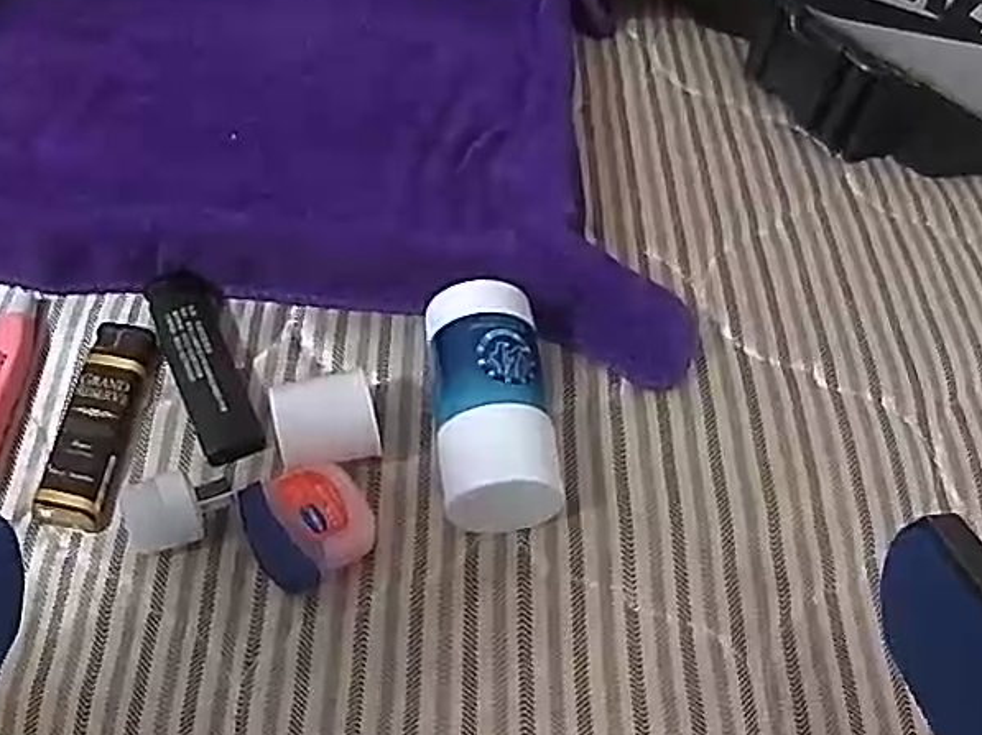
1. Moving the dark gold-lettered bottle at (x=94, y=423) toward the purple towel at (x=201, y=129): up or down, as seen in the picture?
up
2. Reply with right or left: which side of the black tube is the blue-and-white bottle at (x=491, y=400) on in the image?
right
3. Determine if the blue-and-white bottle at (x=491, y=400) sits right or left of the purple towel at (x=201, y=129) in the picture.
right
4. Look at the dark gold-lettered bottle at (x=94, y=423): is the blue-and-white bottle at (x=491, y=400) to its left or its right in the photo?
right
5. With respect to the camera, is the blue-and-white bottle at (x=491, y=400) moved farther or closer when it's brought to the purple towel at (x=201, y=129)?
farther
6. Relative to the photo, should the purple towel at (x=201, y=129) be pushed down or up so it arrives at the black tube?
down
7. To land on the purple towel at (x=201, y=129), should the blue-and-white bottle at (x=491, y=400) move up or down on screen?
up
